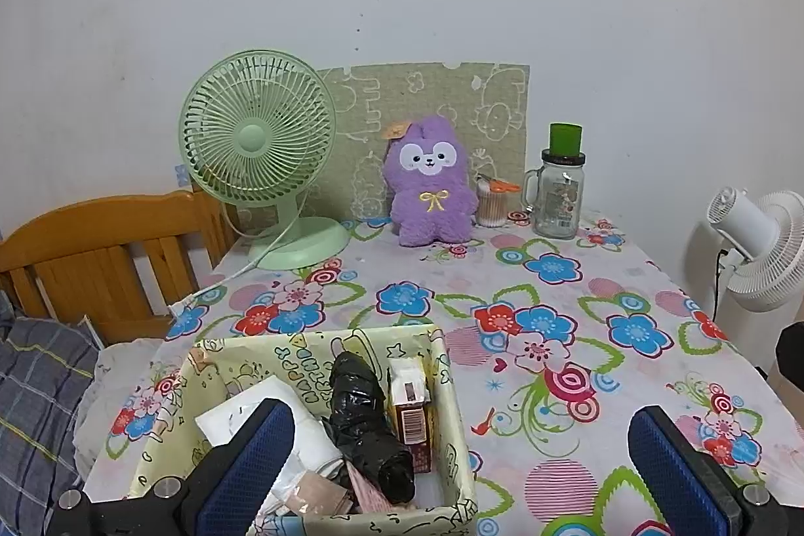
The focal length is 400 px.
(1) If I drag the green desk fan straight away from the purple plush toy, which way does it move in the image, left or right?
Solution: left
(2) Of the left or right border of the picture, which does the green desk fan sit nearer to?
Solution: left
